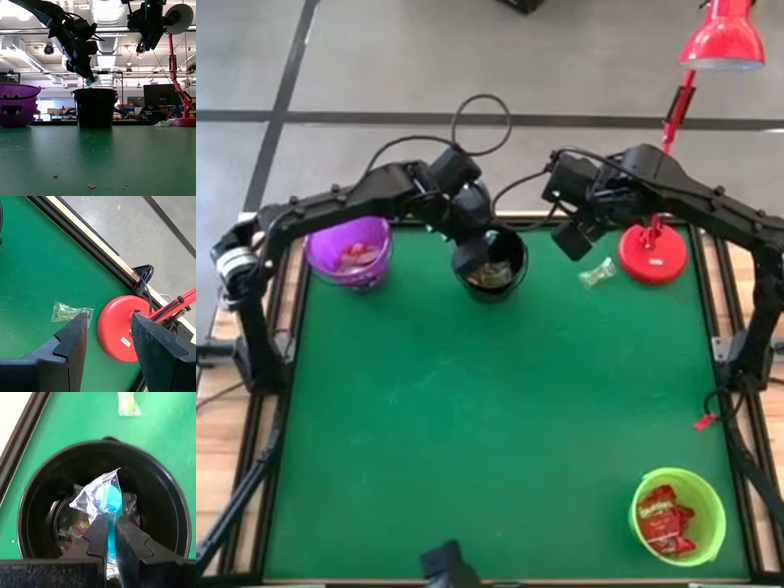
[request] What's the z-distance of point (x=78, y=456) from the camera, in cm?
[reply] approx. 17.2 cm
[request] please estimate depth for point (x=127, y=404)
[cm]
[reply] approx. 30.7 cm
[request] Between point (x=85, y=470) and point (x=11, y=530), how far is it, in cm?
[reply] approx. 13.8 cm
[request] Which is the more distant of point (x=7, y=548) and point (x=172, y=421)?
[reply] point (x=172, y=421)
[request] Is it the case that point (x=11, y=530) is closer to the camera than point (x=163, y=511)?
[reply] no
